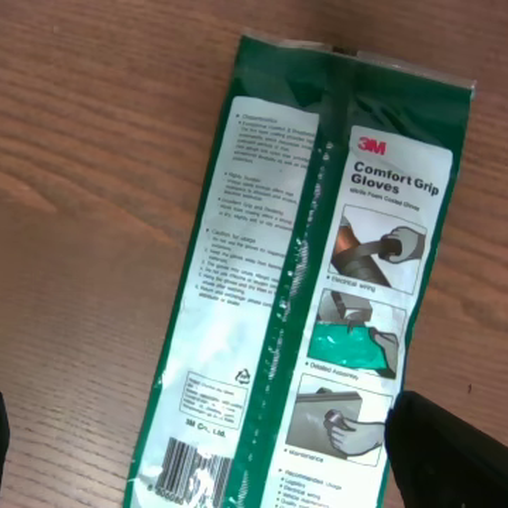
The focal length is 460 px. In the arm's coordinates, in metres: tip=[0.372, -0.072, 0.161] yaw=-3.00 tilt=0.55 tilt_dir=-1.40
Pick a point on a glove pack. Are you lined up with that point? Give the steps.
Glove pack: pixel (330, 212)
Where the gripper would land: (196, 343)
Gap right in the image ≈ 0.073 m
Gap up in the image ≈ 0.071 m
Image right, in the arm's axes = (cos(yaw), sin(yaw)) = (cos(-3.00), sin(-3.00)) = (-0.990, -0.141)
Image up, in the arm's axes = (-sin(yaw), cos(yaw)) = (0.141, -0.990)
Move = gap right × image right + gap up × image up = 0.073 × (-0.990, -0.141) + 0.071 × (0.141, -0.990) = (-0.062, -0.081) m
Target = tip + move = (0.372, -0.072) + (-0.062, -0.081) = (0.310, -0.153) m
Distance to move = √((-0.062)² + (-0.081)²) = 0.102 m
Lined up (within 0.02 m)? 0.102 ≥ 0.02, so no
